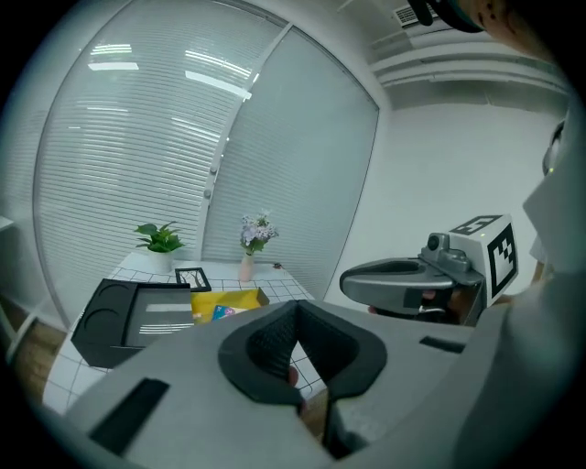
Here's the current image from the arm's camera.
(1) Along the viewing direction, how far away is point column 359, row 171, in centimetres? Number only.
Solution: 105.4
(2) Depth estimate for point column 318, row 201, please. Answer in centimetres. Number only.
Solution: 91.4
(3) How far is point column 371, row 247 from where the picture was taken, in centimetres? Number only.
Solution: 103.4
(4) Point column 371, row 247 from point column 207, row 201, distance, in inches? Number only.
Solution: 45.4
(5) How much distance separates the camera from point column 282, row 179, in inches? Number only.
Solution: 29.1
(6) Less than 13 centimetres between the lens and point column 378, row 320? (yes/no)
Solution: yes
